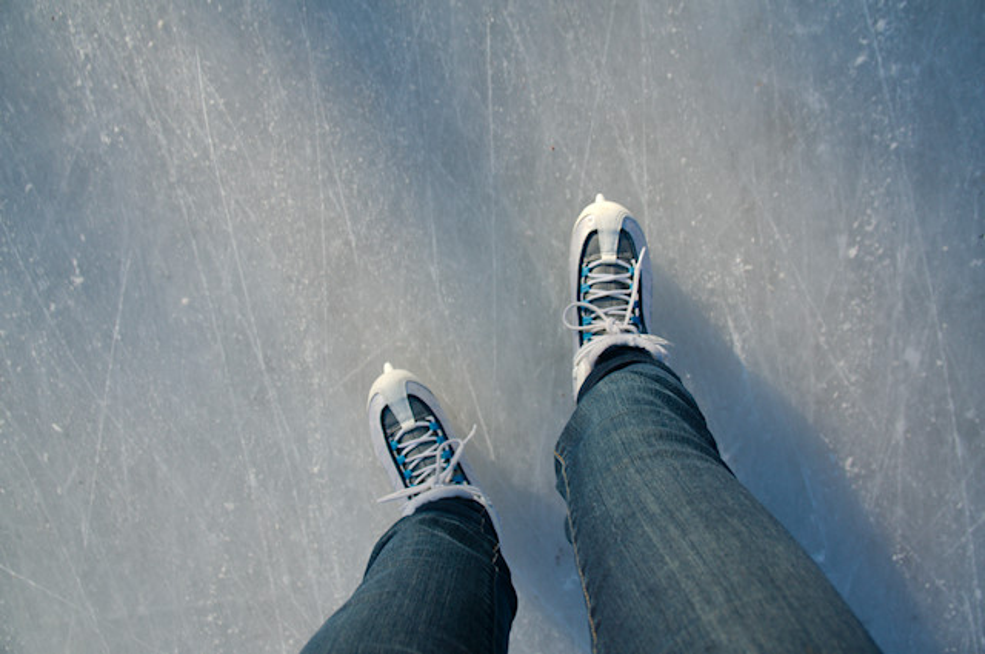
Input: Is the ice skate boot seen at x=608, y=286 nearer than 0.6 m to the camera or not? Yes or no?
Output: No.
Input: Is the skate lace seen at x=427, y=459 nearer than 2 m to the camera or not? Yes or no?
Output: Yes.
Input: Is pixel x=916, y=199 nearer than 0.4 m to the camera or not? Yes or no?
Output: No.
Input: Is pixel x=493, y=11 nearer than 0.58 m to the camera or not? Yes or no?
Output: No.
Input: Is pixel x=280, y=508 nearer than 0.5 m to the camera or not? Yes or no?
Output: No.
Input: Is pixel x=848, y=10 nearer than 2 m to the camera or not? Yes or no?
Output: Yes.
